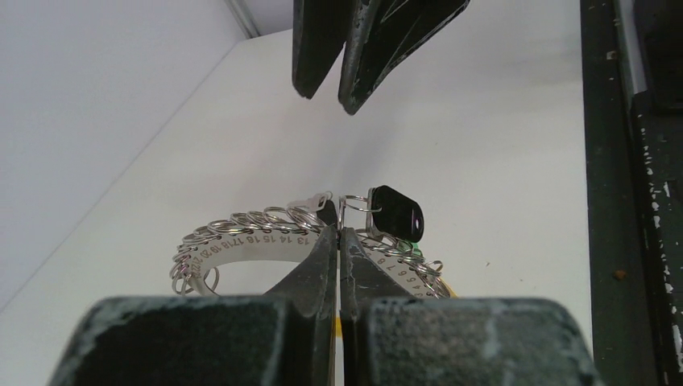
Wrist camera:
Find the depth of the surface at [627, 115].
About 330 mm.
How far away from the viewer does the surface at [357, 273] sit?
Roughly 93 mm from the viewpoint.
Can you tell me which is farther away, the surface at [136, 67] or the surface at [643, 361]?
The surface at [136, 67] sits farther back.
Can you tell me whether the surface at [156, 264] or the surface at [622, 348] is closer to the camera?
It's the surface at [622, 348].
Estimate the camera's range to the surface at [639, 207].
272 mm or so.
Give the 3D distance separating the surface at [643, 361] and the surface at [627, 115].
That's roughly 232 mm.
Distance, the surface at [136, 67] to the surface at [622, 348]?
It's about 766 mm.
